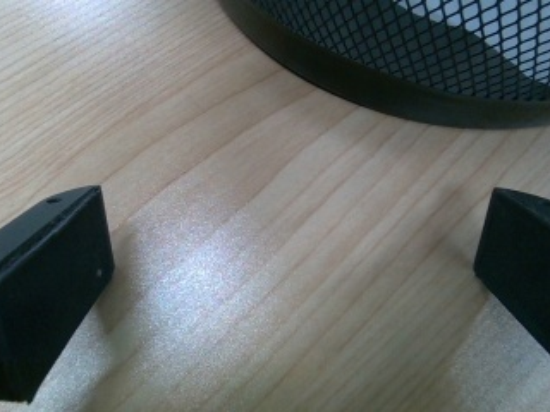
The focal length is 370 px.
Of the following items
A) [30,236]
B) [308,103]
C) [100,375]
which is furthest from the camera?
[308,103]

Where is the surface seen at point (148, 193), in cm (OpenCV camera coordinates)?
(-4.2, -0.4, 12.2)

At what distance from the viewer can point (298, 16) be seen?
12.4cm

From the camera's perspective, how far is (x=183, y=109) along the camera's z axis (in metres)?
0.135

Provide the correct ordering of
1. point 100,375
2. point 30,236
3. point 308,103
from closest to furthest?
point 30,236
point 100,375
point 308,103

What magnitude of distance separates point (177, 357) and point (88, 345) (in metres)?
0.026

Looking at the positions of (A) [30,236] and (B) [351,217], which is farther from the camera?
(B) [351,217]

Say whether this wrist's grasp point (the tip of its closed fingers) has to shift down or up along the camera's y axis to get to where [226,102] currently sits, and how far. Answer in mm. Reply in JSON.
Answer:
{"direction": "up", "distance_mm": 45}

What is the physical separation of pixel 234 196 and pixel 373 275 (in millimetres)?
50

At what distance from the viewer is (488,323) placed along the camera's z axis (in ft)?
0.351

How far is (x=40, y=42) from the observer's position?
0.473 feet

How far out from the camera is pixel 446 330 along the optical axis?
10.6 cm

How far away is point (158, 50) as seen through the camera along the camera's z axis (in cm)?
14.5

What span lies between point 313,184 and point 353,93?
3.7cm

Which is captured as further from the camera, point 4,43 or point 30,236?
point 4,43

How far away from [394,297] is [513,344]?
3.4 centimetres

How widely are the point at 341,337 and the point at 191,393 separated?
0.143 ft

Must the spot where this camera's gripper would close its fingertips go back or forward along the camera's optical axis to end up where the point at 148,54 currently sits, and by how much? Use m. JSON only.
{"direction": "forward", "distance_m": 0.031}

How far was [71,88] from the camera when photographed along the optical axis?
0.136 meters

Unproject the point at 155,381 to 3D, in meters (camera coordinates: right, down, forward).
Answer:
(-0.032, 0.048, 0.100)

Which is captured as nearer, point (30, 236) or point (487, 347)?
point (30, 236)

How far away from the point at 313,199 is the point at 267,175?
0.018 m

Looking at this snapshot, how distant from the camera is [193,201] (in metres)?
0.121

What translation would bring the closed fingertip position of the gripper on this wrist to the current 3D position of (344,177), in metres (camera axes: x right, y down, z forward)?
(0.015, -0.016, 0.013)

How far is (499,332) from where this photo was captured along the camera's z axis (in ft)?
0.348

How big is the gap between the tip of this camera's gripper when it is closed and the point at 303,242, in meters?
0.006

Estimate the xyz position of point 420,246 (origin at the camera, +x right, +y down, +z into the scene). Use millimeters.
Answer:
(45, 13, 116)
